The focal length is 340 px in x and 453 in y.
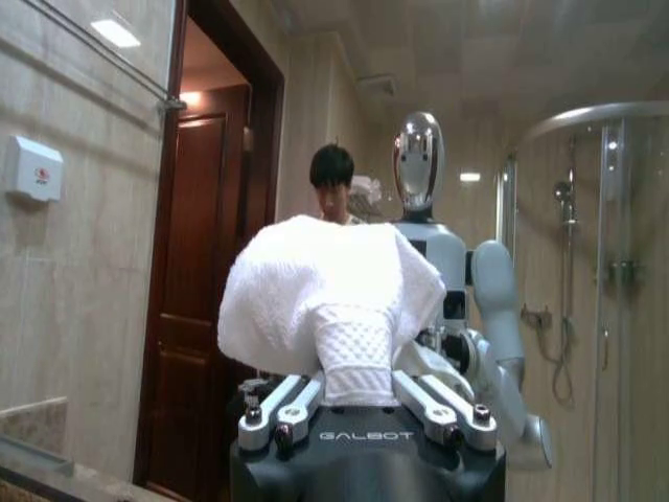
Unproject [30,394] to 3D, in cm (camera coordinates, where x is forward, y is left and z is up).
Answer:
(84.1, 78.2, -27.3)

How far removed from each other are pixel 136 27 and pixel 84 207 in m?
0.470

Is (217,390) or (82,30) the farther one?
(217,390)

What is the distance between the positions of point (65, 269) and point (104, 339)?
0.195 metres

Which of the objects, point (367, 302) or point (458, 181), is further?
point (458, 181)

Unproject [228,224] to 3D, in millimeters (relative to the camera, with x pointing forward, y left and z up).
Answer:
(1869, 626, 110)

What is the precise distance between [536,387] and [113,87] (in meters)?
2.589

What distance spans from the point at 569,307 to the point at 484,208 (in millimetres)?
760

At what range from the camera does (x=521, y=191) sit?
2523mm

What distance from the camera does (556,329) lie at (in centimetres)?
230.6

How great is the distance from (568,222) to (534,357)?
752 millimetres

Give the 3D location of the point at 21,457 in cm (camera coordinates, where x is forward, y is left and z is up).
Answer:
(67.5, 64.5, -31.3)

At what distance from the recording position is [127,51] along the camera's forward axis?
105.9 centimetres

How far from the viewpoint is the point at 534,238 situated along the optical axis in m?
2.458

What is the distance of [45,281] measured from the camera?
866 millimetres

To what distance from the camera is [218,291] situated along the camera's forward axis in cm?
184.3

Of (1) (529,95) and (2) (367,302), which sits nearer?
(2) (367,302)

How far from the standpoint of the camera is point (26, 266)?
82.8 centimetres

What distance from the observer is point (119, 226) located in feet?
3.449

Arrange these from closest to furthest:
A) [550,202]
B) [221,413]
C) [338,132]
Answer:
[221,413] < [338,132] < [550,202]

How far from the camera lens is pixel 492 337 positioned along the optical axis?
0.813 m

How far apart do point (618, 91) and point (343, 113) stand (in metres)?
1.782

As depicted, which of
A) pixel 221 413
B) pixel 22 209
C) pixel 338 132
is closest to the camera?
pixel 22 209
